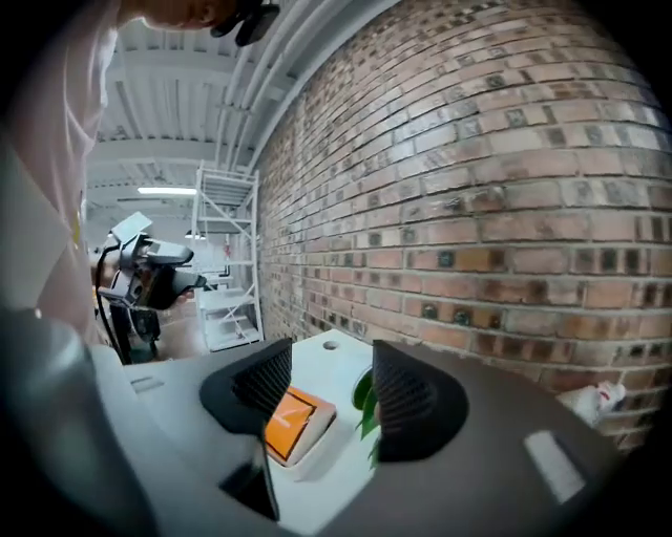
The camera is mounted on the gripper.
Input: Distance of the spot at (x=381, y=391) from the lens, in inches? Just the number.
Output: 2.9
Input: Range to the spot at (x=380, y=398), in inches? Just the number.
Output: 2.9
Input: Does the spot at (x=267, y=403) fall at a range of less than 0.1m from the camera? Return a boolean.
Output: True
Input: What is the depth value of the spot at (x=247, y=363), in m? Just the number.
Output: 0.054
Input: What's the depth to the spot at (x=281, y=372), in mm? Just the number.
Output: 75
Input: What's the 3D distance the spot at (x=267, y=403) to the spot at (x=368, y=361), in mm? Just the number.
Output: 412
